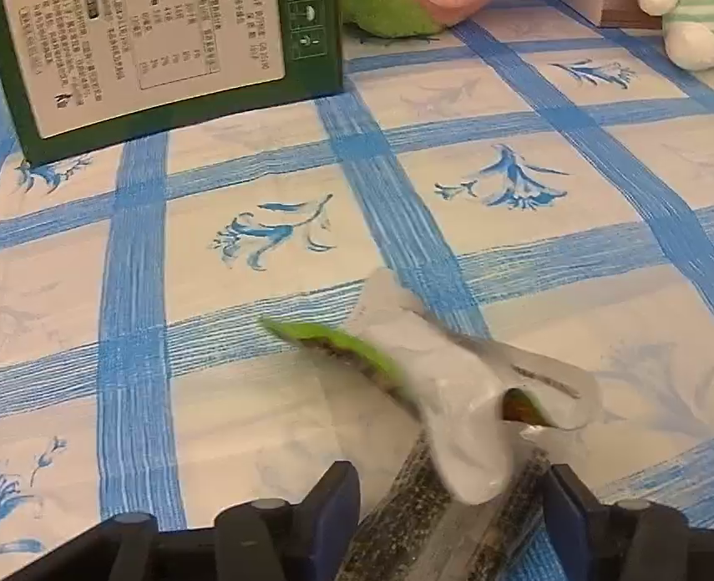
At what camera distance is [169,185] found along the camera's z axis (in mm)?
306

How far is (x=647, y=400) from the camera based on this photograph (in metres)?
0.193

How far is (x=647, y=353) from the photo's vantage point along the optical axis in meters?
0.207

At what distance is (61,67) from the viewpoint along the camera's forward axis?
0.308 metres

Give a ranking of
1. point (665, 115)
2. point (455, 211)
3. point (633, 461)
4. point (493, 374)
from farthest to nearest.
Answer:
point (665, 115) → point (455, 211) → point (633, 461) → point (493, 374)

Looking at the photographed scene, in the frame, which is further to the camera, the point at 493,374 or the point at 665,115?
the point at 665,115

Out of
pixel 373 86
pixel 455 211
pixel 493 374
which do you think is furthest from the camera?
pixel 373 86

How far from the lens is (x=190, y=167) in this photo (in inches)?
12.45

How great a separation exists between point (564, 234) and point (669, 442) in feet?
0.350

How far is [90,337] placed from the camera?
233 mm

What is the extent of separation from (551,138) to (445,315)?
0.143 metres

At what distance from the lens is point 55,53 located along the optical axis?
302 millimetres

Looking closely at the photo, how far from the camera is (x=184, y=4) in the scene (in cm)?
30.6

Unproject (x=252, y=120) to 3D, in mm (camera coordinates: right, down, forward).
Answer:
(-61, -97, 347)

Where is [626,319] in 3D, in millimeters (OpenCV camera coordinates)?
(101, 10, 219)

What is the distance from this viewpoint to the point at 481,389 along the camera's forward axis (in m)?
0.138

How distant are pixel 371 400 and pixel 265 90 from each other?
22.0 centimetres

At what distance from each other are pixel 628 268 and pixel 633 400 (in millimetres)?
67

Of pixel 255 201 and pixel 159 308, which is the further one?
pixel 255 201

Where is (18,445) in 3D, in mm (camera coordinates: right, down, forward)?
(-124, 53, 198)

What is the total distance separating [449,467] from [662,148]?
9.88 inches

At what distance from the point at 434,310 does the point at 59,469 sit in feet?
0.482

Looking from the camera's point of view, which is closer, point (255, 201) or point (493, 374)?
point (493, 374)
